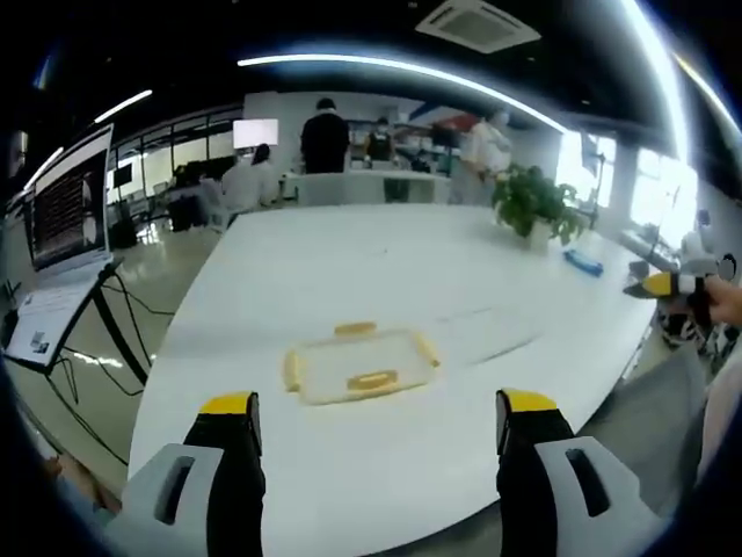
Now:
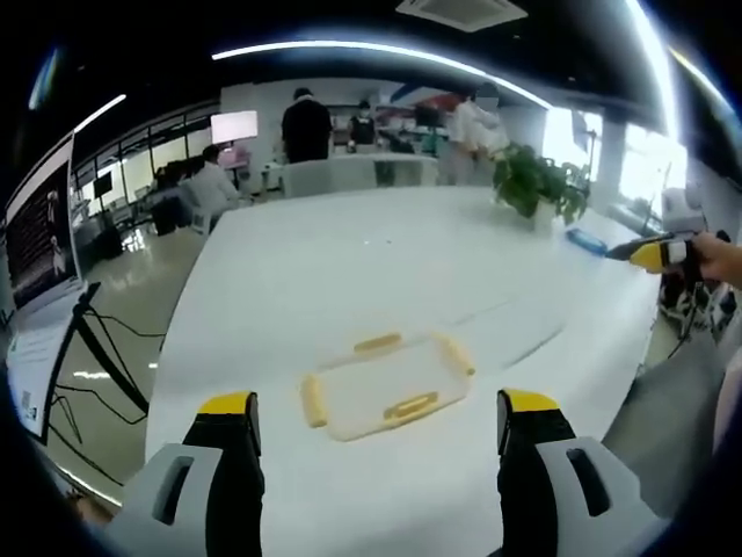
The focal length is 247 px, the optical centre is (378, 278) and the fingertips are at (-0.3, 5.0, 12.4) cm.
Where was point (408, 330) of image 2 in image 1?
[386, 321]
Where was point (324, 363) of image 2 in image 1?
[307, 342]
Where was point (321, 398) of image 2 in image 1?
[298, 368]
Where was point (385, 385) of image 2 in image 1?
[356, 365]
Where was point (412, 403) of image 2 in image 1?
[372, 377]
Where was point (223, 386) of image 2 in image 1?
[219, 361]
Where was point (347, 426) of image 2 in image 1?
[317, 394]
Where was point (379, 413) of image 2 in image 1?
[344, 384]
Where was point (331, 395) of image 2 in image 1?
[308, 368]
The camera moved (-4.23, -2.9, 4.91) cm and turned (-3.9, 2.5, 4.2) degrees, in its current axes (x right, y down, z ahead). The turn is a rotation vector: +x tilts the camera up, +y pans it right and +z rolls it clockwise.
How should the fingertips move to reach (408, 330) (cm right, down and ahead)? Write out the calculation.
Match in image 1: (386, 321)
Lens distortion: small
Without the rotation = (386, 321) rotated by (3.9, -2.5, -4.2) degrees = (378, 304)
Shift in x = 378 - 408 = -30 px
Pixels from centre = 378 - 378 = 0 px
Depth = (focal length × move right - pixels from centre × move ahead) / shift = (247 × (-4.23) - 0 × 4.91) / (-30) = (-1044.81 - 0) / (-30) = -1044.81 / (-30) = 34.8 cm
Right of the camera ≈ 4.4 cm
Down from the camera ≈ 7.4 cm
Offset = (right, down, depth) - fingertips = (4.4, 7.4, 34.8) - (-0.3, 5.0, 12.4) = (4.7, 2.4, 22.4) cm
Is that point where the fingertips would close? no
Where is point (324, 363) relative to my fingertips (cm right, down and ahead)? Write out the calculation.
Match in image 1: (307, 342)
Lens distortion: small
Without the rotation = (307, 342) rotated by (3.9, -2.5, -4.2) degrees = (301, 330)
Shift in y = 330 - 363 = -33 px
Pixels from centre = 330 - 278 = 52 px
Depth = (focal length × move down - pixels from centre × move ahead) / shift = (247 × (-2.9) - 52 × 4.91) / (-33) = (-716.3 - 255.32) / (-33) = -971.62 / (-33) = 29.4 cm
Right of the camera ≈ -6.9 cm
Down from the camera ≈ 10.7 cm
Offset = (right, down, depth) - fingertips = (-6.9, 10.7, 29.4) - (-0.3, 5.0, 12.4) = (-6.6, 5.7, 17.0) cm
Is that point where the fingertips would close? no
